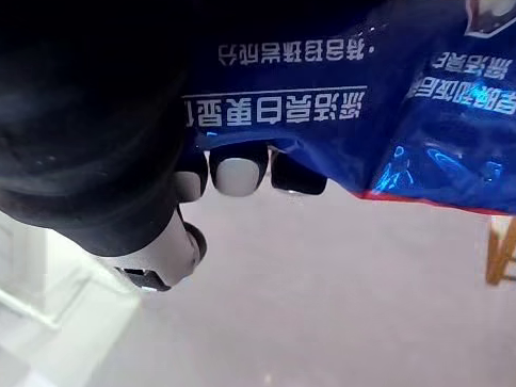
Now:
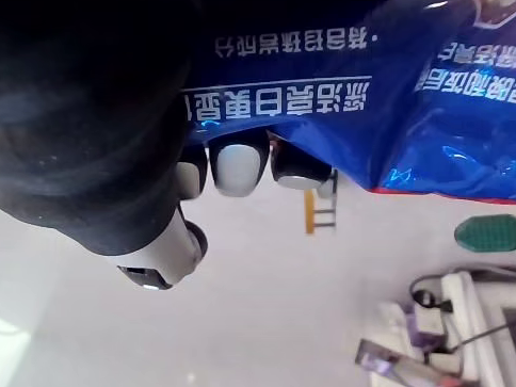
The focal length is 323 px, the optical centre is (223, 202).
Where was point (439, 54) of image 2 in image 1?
moved
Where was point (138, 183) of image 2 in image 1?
on the gripper
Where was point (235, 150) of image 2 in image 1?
moved
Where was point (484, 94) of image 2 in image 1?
moved
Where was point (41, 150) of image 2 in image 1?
on the gripper
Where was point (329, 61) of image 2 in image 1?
moved
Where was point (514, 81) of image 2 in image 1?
moved
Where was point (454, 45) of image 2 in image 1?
moved
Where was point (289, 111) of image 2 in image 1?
moved
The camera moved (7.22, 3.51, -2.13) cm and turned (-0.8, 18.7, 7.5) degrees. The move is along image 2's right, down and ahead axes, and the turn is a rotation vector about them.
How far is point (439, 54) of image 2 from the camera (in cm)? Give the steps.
Same point in image 1: it moved, so can't triangulate
Depth: about 9.0 cm
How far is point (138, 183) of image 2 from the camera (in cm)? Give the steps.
Same point in image 1: it moves with the camera, so can't triangulate
Depth: about 7.6 cm
